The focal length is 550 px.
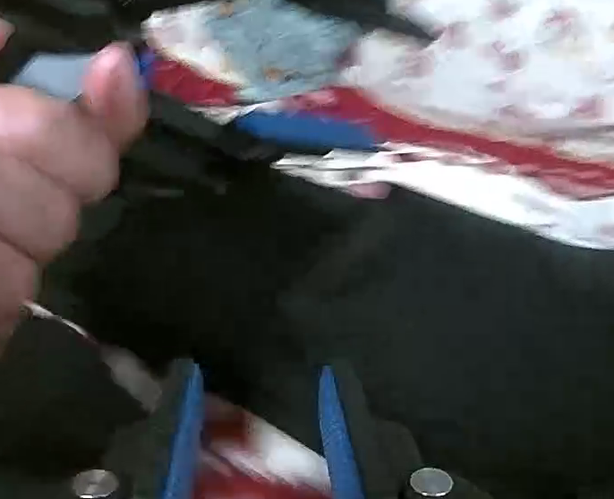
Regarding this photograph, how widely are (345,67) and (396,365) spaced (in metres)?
0.446

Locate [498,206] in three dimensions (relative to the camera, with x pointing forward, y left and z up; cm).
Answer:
(35.4, -12.8, 2.8)

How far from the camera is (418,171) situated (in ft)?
1.292

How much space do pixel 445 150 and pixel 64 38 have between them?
1.182ft

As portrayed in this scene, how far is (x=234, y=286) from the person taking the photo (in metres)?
0.234

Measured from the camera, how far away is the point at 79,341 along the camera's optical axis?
22.1cm

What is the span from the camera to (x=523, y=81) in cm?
48.9

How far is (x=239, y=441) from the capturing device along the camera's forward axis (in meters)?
0.192

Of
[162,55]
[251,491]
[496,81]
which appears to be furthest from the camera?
[162,55]

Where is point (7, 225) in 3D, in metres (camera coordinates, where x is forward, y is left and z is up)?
(0.100, 0.060, 0.005)

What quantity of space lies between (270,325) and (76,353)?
8.3cm

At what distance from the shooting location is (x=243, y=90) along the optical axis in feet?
2.003

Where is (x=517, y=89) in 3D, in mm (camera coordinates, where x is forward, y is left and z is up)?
(493, -207, 153)

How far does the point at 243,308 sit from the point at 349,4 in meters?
0.125

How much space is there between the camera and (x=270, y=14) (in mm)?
587

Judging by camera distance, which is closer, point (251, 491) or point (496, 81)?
point (251, 491)

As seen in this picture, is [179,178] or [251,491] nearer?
[251,491]

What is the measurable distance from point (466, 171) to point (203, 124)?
10.15 inches

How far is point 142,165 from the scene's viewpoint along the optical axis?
19.6cm

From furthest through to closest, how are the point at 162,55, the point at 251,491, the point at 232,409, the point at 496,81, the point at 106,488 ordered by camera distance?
the point at 162,55 > the point at 496,81 > the point at 232,409 > the point at 251,491 > the point at 106,488

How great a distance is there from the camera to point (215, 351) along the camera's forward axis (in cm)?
21.4

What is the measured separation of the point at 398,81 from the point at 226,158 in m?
0.390

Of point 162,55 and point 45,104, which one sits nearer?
point 45,104
